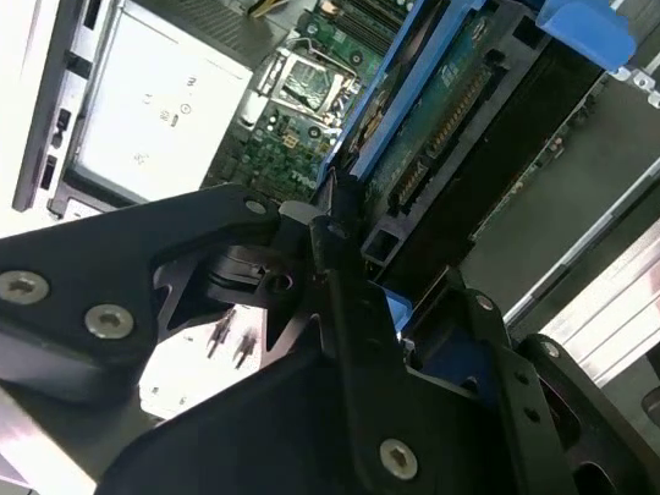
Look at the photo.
[request] Along the viewing direction, how far away is point <644, 183>? Tell me briefly.
[reply] Roughly 287 millimetres.
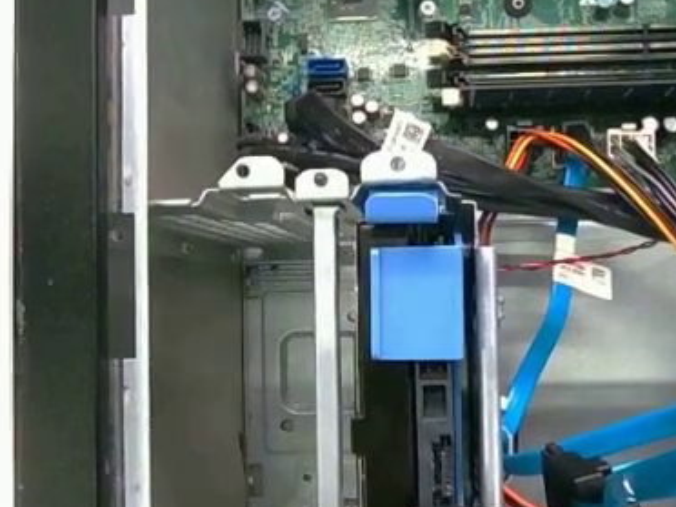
[request] Along the viewing direction, how far away is the drive cage at pixel <289, 193>? Tell me briefly.
[reply] Roughly 169 millimetres.
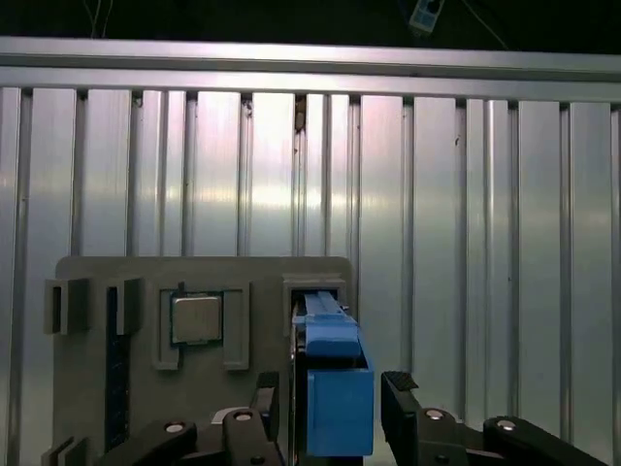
[request] Along the viewing direction, how far away is point <197, 267>? Tell me briefly.
[reply] Roughly 280 millimetres.
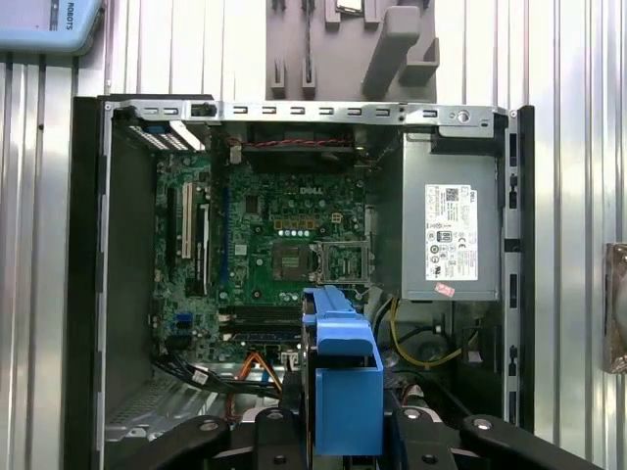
[request] Along the viewing direction, how far away is the mobo at pixel <274, 245>? Tell me briefly.
[reply] Roughly 450 millimetres.
